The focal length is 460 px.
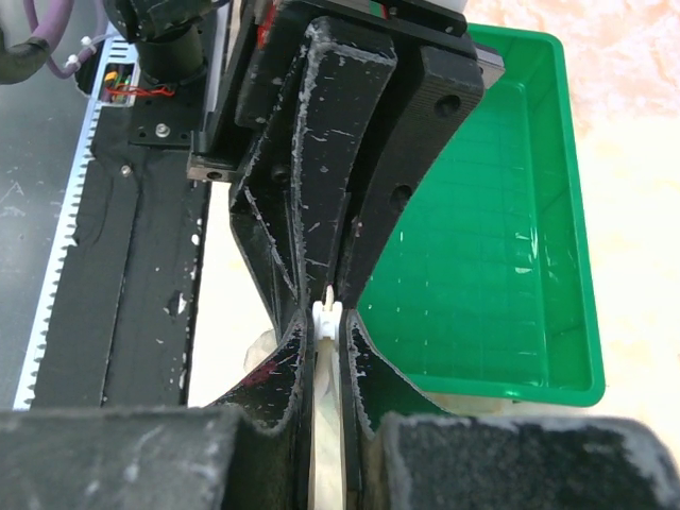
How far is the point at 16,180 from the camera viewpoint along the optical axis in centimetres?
42.9

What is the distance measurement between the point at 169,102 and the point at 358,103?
40.6 cm

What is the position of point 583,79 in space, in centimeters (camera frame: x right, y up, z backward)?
(28.7, 20.7, -53.6)

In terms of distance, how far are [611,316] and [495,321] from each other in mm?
115

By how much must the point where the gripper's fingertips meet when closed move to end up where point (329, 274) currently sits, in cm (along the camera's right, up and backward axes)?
(0.0, 1.5, -0.1)

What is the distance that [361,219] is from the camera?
0.146 metres

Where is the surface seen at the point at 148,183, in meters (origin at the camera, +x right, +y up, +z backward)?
(-0.183, 0.068, -0.439)

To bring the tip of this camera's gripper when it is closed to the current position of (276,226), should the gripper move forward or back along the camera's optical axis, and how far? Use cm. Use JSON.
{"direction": "forward", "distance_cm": 1.8}

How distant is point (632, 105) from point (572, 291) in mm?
291

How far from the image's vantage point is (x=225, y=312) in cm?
40.1

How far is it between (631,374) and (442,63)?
0.398 metres

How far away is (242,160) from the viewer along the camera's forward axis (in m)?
0.169

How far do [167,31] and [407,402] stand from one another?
16.59 inches

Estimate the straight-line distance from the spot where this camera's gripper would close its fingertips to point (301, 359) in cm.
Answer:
4.8

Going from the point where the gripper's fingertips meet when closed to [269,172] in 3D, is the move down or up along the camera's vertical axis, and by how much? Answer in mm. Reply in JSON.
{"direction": "up", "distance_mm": 50}

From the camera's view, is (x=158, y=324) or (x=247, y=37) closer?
(x=247, y=37)

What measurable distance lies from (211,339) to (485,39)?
402 millimetres

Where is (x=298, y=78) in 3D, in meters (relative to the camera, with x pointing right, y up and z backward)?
(-0.011, 0.048, -0.124)

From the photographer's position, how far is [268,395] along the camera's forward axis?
0.082m

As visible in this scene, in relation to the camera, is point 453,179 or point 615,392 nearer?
point 615,392

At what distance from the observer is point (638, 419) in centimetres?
39.0

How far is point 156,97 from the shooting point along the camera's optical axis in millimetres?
468

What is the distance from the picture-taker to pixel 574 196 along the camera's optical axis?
15.68 inches

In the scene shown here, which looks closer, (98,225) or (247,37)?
(247,37)

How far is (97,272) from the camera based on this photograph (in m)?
0.401

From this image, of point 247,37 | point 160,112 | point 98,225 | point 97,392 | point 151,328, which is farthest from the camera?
point 160,112

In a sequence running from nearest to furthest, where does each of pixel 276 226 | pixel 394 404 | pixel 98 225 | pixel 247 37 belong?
pixel 394 404, pixel 247 37, pixel 276 226, pixel 98 225
